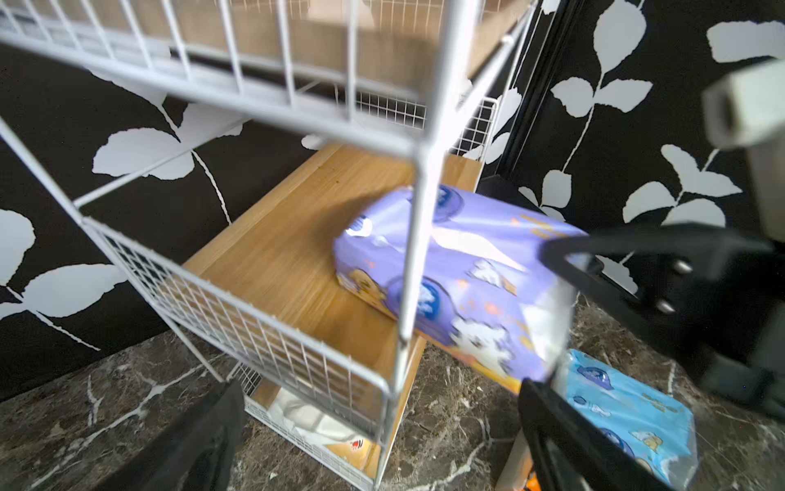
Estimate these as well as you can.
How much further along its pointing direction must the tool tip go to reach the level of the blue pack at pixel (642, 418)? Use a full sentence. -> Projected onto the approach axis, the distance from the fingertips to the blue pack at pixel (642, 418) comes to 15.4 centimetres.
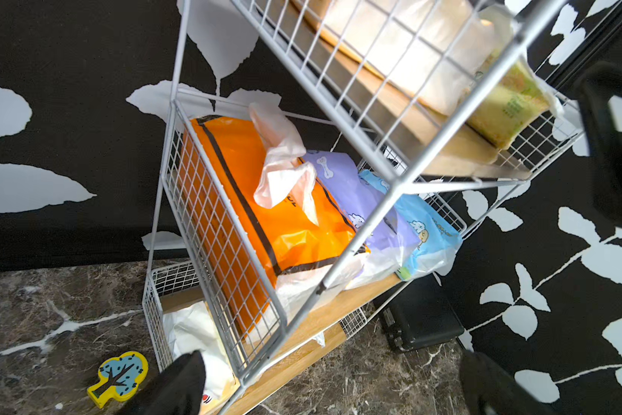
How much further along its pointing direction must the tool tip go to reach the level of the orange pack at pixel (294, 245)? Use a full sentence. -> Projected onto the approach axis, the distance from the fingertips to the orange pack at pixel (294, 245) comes to 7.2 centimetres.
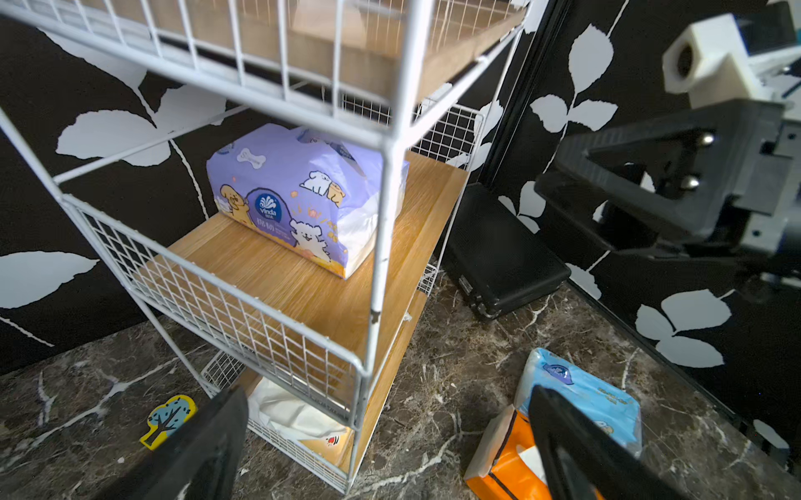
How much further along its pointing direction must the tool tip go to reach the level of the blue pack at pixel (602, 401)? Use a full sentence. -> Projected onto the approach axis, the distance from the fingertips to the blue pack at pixel (602, 401) comes to 19.4 centimetres.
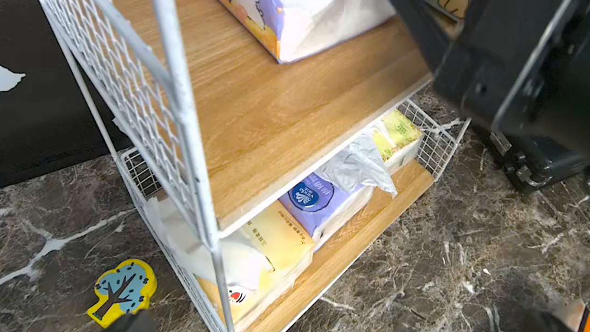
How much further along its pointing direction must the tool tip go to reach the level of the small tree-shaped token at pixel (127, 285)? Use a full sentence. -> Projected onto the approach axis, the distance from the fingertips to the small tree-shaped token at pixel (127, 285) comes to 17.3 centimetres.
